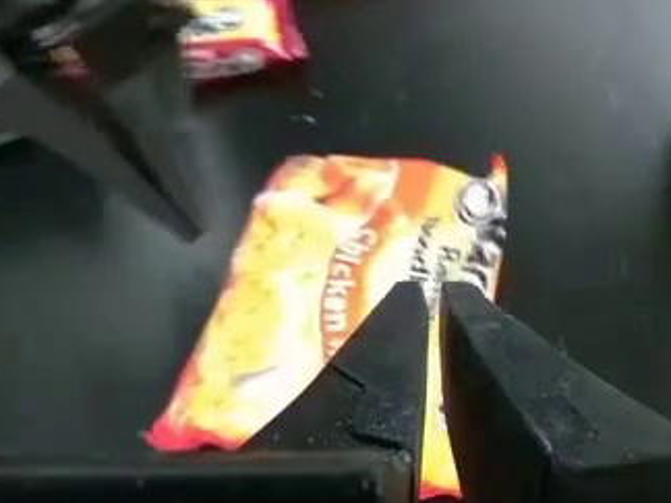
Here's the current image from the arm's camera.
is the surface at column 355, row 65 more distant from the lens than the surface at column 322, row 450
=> Yes
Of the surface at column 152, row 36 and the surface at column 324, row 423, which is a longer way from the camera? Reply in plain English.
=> Of the surface at column 152, row 36 and the surface at column 324, row 423, the more distant from the viewpoint is the surface at column 152, row 36.
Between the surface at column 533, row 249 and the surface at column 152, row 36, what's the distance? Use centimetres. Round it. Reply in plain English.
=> Measured point to point, the surface at column 533, row 249 and the surface at column 152, row 36 are 17cm apart.
